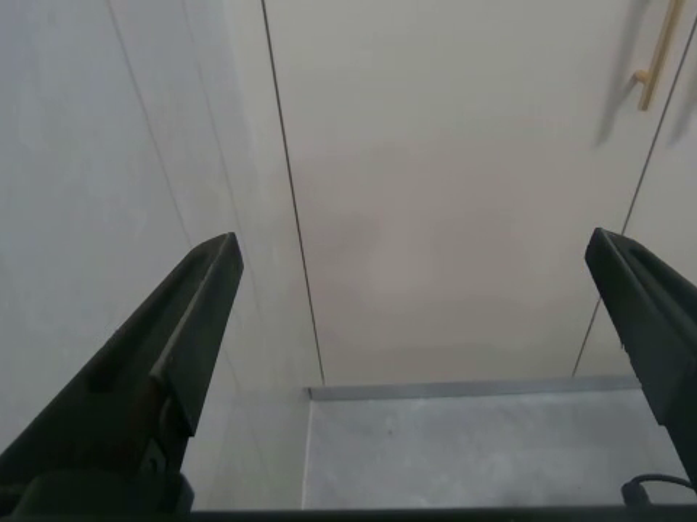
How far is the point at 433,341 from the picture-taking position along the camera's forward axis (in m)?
0.679

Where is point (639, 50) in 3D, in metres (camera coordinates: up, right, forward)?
(0.196, 0.270, 0.415)

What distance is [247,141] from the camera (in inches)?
18.26

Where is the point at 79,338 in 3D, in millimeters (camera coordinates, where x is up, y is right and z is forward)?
(-33, -114, 208)

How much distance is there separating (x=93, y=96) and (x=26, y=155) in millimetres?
54

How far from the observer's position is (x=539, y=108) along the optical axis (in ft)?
1.478

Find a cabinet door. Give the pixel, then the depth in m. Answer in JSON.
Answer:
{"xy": [471, 189], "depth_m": 0.508}

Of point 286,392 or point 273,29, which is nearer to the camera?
point 273,29

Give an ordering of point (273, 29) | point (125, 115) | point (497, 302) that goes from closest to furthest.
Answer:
point (125, 115)
point (273, 29)
point (497, 302)

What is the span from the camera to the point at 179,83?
312 millimetres

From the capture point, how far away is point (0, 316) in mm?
167

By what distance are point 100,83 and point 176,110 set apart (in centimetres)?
8.2

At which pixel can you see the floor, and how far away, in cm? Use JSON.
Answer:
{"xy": [471, 450], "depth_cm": 73.9}

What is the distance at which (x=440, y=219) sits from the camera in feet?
1.749

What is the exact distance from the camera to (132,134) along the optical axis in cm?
25.2

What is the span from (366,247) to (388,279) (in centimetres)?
5.8

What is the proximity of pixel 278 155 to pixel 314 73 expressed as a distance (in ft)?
0.330

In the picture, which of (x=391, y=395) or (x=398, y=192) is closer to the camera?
(x=398, y=192)

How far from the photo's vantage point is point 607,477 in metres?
0.694
